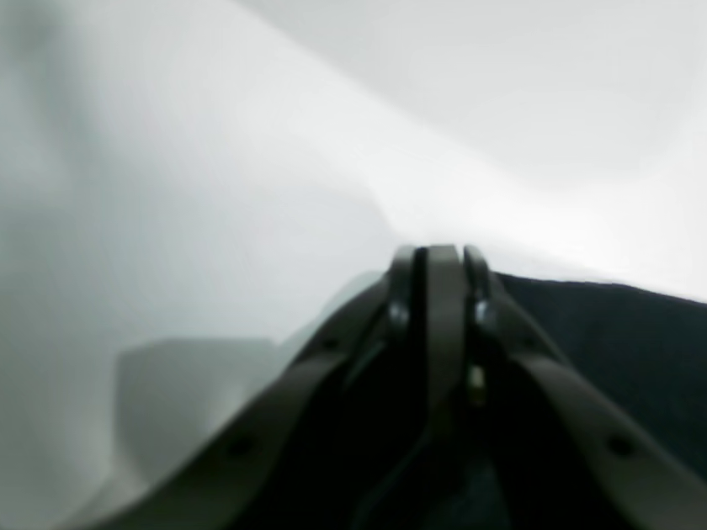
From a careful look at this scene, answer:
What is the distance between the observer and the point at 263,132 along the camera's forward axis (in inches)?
6.24

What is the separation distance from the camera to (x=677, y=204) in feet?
0.451

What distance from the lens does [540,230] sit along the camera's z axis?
14.3 cm

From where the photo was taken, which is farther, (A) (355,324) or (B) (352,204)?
(B) (352,204)

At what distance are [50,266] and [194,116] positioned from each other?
6.5 cm

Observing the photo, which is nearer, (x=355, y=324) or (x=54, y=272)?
(x=355, y=324)

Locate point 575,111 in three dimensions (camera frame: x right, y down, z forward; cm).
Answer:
(7.5, -5.3, 14.6)

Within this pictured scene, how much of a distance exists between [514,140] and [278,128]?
0.257ft

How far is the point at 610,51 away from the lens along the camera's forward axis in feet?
0.484

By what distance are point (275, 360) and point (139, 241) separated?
0.058 m

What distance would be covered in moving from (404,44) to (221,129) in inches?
2.66

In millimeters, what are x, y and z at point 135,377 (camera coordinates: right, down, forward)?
(-65, 34, 150)

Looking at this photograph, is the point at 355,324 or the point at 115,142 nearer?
the point at 355,324

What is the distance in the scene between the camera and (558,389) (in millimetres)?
67

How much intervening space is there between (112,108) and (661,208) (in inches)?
7.33

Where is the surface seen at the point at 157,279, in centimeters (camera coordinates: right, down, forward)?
(-6.0, 0.5, 15.5)

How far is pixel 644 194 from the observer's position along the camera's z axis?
0.139 metres

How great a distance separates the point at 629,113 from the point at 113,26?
0.589 feet

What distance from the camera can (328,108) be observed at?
157 mm

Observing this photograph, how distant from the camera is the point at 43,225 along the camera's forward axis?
6.50 inches

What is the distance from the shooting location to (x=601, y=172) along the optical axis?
0.142m
